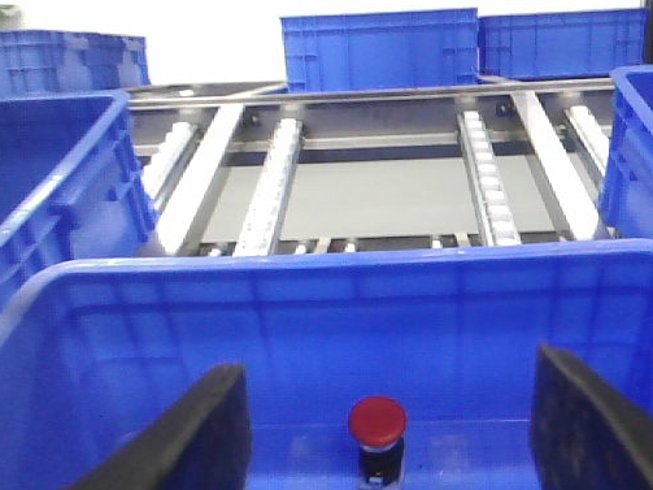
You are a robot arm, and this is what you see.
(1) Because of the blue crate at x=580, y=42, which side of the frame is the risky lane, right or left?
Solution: right
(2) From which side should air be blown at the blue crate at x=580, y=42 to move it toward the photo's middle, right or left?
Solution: right
